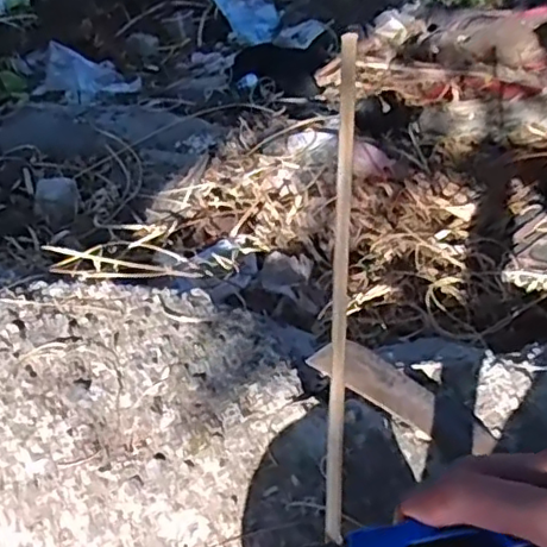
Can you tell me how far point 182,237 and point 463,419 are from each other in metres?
0.529

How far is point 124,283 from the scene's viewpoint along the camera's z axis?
2.813 ft

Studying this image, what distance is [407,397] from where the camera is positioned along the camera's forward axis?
0.714m

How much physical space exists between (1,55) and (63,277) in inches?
42.94

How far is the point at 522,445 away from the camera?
0.690m

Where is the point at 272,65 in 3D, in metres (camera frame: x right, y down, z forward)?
(-0.002, -0.438, 1.482)

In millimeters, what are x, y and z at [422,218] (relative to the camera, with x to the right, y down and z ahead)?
(248, -91, 1167)

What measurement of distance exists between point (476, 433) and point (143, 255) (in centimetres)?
51.1

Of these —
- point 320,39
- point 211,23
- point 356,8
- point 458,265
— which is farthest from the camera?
point 356,8

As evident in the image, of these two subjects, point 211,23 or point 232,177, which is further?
point 211,23

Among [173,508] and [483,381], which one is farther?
[483,381]

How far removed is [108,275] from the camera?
0.866 m

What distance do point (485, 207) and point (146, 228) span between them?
1.803ft

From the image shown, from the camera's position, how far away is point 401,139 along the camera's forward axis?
4.236 feet

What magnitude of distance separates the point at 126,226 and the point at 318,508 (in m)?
0.595

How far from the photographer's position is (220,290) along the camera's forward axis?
96.1cm

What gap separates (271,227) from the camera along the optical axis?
1.067 meters

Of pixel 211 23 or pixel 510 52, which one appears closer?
pixel 510 52

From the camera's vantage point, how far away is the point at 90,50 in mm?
1675

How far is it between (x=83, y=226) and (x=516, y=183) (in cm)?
72.5

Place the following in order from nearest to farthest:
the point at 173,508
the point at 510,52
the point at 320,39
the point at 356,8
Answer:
the point at 173,508
the point at 510,52
the point at 320,39
the point at 356,8

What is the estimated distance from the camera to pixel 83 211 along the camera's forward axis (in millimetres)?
1104

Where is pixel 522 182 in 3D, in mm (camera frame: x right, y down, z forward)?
(421, -153, 1197)
